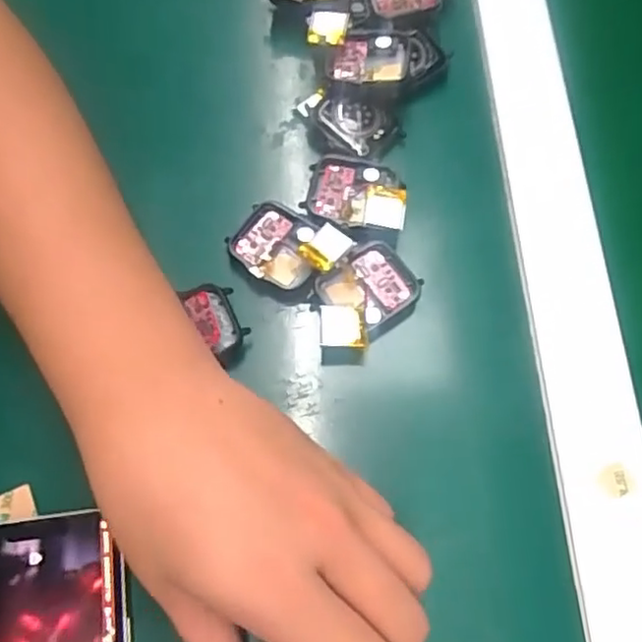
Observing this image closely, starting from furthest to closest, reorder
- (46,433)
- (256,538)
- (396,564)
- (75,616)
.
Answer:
1. (46,433)
2. (75,616)
3. (396,564)
4. (256,538)

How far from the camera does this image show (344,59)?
0.332 m

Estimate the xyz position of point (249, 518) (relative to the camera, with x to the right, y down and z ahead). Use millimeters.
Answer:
(-23, 63, 205)

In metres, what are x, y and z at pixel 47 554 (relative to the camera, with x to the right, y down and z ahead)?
(-0.112, 0.096, 0.261)

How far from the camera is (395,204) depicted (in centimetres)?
30.4

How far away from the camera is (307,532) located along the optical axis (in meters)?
0.206

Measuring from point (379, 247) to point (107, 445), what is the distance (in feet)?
0.509

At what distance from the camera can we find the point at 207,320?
11.30 inches

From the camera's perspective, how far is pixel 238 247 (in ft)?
1.004

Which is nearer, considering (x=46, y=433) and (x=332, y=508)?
(x=332, y=508)

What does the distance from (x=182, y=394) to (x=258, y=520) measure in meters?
0.052

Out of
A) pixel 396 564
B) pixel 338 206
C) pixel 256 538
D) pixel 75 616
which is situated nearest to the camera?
pixel 256 538

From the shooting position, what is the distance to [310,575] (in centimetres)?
20.2

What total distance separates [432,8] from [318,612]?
0.300 metres

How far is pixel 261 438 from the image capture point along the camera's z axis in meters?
0.222

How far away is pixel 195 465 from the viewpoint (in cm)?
21.3

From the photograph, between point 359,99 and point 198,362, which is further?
point 359,99

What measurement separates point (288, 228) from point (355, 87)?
8.2 cm

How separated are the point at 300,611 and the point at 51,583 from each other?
11.9 cm

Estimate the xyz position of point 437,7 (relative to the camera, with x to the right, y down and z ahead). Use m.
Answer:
(0.062, -0.167, 0.344)

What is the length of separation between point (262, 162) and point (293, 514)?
0.635ft

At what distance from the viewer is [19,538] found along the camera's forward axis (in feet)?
0.859

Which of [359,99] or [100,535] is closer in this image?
[100,535]
